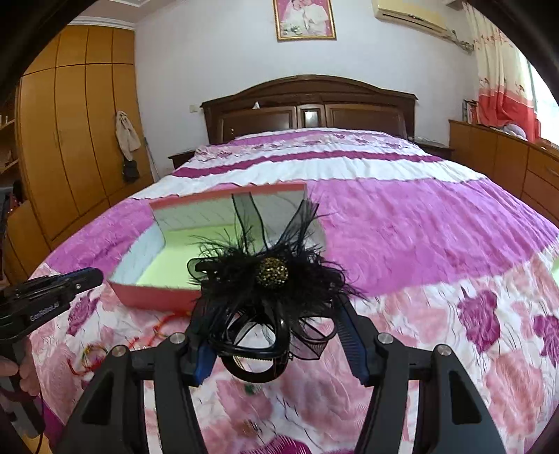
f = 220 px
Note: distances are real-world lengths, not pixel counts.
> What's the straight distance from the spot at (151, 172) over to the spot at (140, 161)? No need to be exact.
~23 centimetres.
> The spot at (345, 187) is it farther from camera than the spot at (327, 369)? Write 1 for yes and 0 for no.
1
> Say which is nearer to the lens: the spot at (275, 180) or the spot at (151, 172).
The spot at (275, 180).
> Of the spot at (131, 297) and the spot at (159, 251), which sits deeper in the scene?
The spot at (159, 251).
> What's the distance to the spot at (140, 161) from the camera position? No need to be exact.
~193 centimetres.
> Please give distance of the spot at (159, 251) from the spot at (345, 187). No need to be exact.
~43 centimetres.
